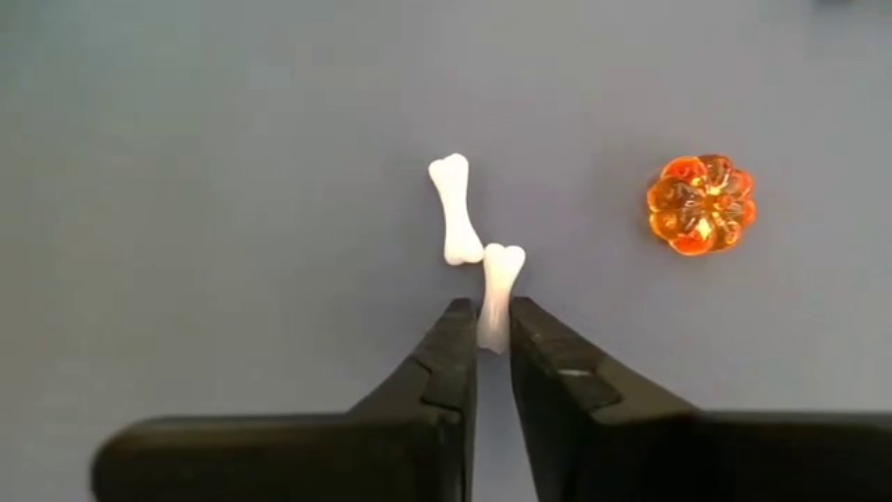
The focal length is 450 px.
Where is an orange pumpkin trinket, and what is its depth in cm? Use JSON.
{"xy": [703, 205], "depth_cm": 10.1}
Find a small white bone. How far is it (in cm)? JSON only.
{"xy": [496, 296], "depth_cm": 10.4}
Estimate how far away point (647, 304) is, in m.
0.11
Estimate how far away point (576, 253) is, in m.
0.11
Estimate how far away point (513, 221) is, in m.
0.10
